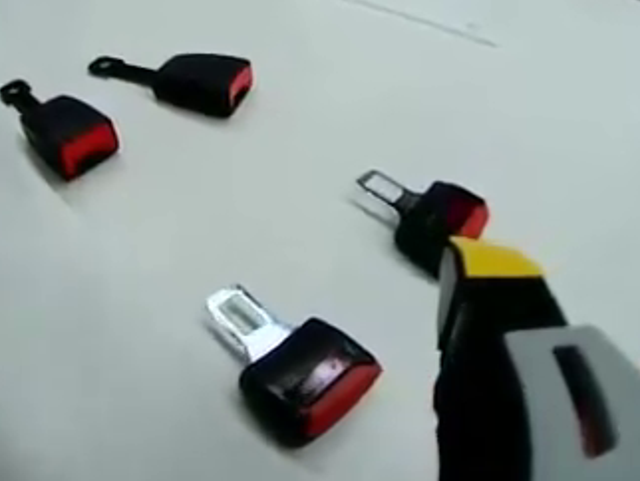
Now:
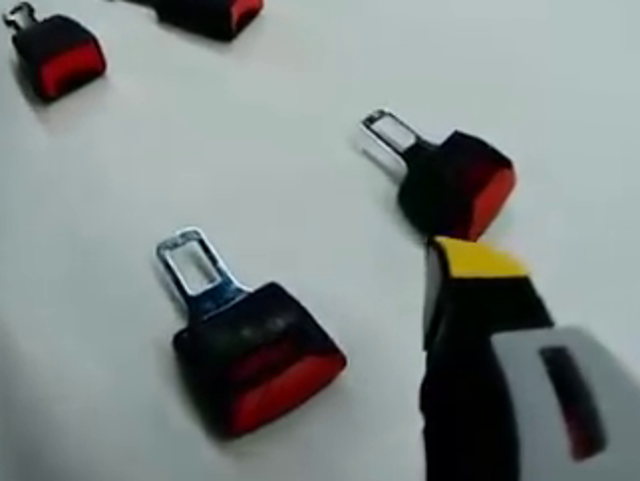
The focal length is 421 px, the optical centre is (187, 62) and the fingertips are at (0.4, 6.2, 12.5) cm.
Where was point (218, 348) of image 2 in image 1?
[278, 374]
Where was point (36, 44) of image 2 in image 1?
[52, 126]
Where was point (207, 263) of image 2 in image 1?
[253, 310]
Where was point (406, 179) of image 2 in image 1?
[399, 225]
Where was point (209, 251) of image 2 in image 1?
[253, 300]
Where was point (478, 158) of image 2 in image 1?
[455, 201]
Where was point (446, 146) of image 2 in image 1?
[428, 194]
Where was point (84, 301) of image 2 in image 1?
[142, 358]
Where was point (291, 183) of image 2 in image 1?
[304, 238]
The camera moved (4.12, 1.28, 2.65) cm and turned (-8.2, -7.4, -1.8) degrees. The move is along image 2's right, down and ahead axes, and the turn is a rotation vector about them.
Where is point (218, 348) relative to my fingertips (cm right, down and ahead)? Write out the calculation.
Match in image 1: (278, 374)
Lens distortion: too large to triangulate
Estimated depth ≈ 11.0 cm
Right of the camera ≈ 1.0 cm
Down from the camera ≈ 9.0 cm
Offset = (right, down, depth) − fingertips = (1.0, 9.0, 11.0) − (0.4, 6.2, 12.5) = (0.6, 2.8, -1.5) cm
Would the fingertips close on that exact spot? no
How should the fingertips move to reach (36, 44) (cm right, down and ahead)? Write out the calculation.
Match in image 1: (52, 126)
Lens distortion: small
Without the rotation = (52, 126) rotated by (8.2, 7.4, 1.8) degrees = (110, 61)
Disparity in x = 110 − 36 = 74 px
Pixels from centre = 110 − 187 = -77 px
Depth = (focal length × move right − pixels from centre × move ahead) ÷ disparity = (421 × 4.12 − (-77) × 2.65) ÷ 74 = (1734.52 − (-204.05)) ÷ 74 = 1938.57 ÷ 74 = 26.2 cm
Right of the camera ≈ -9.8 cm
Down from the camera ≈ -1.1 cm
Offset = (right, down, depth) − fingertips = (-9.8, -1.1, 26.2) − (0.4, 6.2, 12.5) = (-10.2, -7.3, 13.7) cm
Would the fingertips close on that exact spot? no
